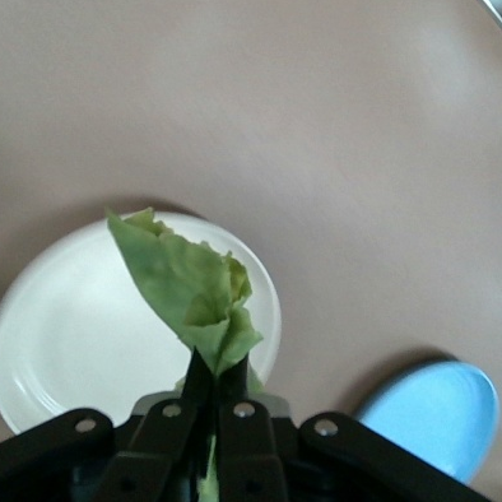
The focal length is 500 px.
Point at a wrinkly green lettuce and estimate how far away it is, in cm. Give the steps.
Location: (185, 279)
Edges: (132, 215), (252, 348)
Size in pixels = sqrt((252 - 132)^2 + (348 - 215)^2) = 179 px
Actual size: about 5.5 cm
Distance from the camera = focal length * actual size / size in pixels = 500 * 5.5 / 179 = 15.4 cm
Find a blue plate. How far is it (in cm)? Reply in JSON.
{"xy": [432, 413], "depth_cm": 50.9}
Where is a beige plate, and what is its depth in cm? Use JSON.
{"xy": [70, 337], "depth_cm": 33.3}
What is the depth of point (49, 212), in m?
0.312
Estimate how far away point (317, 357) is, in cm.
43.5
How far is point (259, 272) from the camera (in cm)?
35.8
